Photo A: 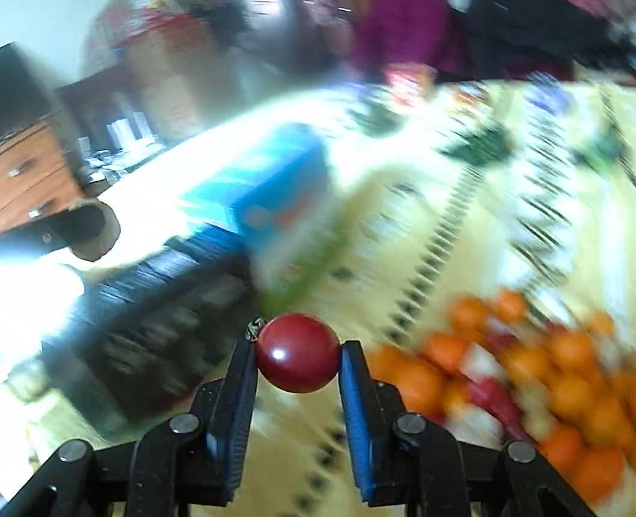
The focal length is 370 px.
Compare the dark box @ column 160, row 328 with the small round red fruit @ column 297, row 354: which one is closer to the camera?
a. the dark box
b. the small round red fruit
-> b
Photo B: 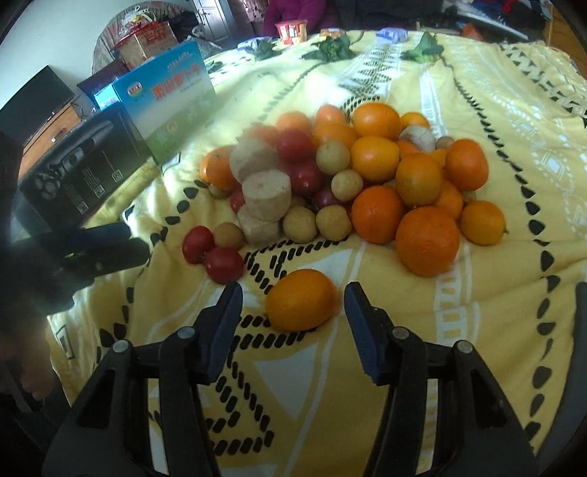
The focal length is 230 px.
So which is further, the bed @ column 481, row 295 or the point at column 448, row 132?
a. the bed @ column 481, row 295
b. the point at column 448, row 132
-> b
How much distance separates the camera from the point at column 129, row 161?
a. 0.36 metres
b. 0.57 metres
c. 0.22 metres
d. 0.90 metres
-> c
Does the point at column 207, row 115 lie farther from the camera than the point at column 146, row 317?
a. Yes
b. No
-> a
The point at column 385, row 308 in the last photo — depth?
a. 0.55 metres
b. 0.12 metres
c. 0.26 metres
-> b
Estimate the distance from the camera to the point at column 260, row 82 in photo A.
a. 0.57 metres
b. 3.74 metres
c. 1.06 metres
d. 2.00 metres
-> d
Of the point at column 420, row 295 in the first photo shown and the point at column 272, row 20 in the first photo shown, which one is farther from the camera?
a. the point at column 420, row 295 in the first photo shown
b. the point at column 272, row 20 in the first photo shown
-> b
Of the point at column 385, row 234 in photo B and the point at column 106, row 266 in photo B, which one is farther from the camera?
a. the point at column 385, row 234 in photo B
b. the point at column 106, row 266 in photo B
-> a
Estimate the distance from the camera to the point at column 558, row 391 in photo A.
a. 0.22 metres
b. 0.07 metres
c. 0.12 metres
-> a
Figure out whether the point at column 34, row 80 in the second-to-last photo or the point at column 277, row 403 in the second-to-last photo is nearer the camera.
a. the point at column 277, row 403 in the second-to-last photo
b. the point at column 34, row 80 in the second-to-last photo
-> a
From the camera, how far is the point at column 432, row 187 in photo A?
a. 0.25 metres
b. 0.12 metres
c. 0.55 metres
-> c
